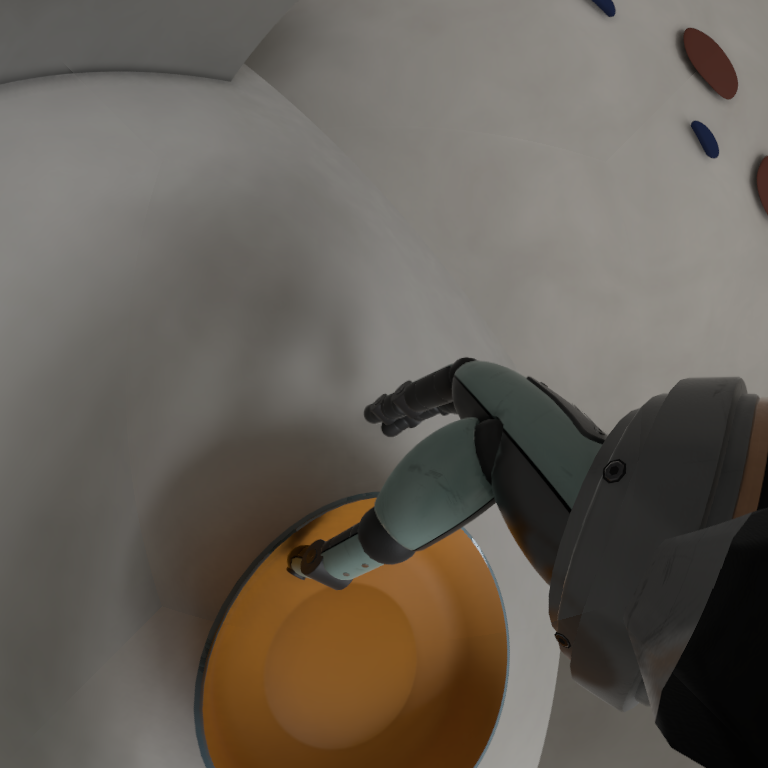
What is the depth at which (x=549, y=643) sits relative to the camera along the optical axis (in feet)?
0.928

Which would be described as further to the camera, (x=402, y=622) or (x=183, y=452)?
(x=402, y=622)

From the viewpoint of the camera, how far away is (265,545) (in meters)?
0.140

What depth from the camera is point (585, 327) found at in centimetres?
81.7

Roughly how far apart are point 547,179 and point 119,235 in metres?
0.869

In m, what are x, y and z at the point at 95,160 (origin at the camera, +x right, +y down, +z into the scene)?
(-0.207, -0.161, 0.130)

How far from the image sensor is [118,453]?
107mm

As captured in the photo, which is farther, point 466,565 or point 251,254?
point 251,254

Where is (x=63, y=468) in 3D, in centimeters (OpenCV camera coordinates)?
(-13.0, 3.4, 8.5)

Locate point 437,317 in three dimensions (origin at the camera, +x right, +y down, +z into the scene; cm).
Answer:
(6.8, -8.4, 40.6)

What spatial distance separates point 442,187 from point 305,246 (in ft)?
2.154

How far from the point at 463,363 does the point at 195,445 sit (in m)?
0.126

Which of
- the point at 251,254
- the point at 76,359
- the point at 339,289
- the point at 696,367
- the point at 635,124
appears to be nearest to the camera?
the point at 76,359

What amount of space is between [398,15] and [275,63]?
39.7cm

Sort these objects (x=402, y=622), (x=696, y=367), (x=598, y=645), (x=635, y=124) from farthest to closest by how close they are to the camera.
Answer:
(x=696, y=367) → (x=635, y=124) → (x=402, y=622) → (x=598, y=645)

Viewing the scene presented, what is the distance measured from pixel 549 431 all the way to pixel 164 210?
0.250m

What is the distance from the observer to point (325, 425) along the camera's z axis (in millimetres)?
203

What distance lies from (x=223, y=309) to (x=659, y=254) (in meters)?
0.996

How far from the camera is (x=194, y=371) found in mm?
151

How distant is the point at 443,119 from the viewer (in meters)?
0.636

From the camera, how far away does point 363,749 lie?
0.319ft

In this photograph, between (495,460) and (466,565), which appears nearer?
(495,460)

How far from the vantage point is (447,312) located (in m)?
0.440
